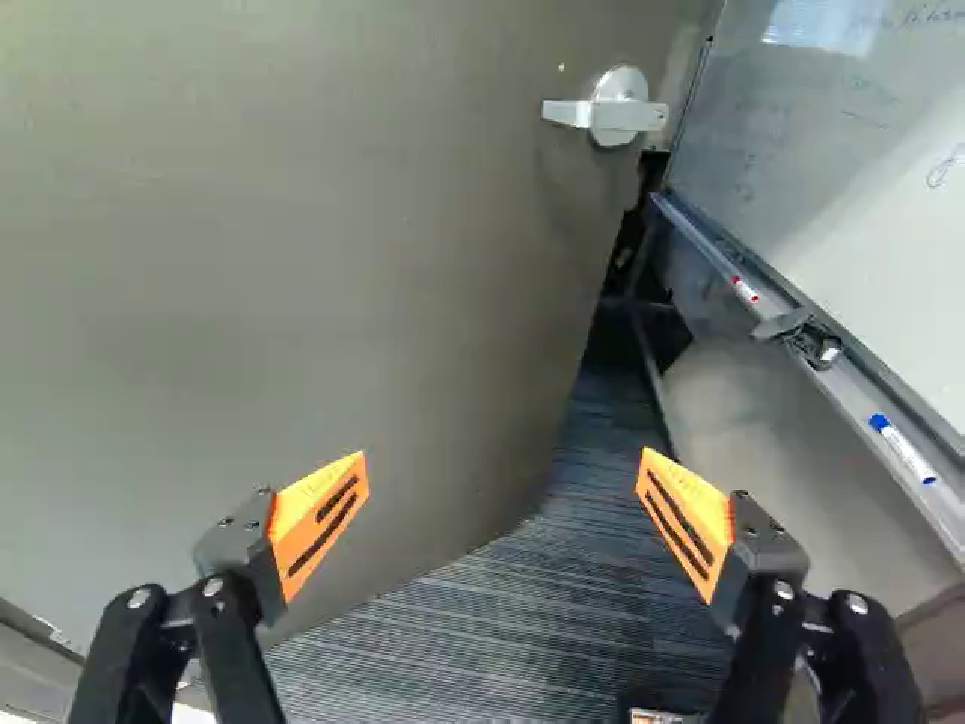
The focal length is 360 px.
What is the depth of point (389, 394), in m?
0.528
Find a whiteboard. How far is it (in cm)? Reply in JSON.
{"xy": [822, 142], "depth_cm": 77.4}
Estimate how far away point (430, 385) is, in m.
0.558
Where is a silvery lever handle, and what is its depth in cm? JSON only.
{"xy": [618, 112], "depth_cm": 39.1}
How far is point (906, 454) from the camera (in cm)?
48.8
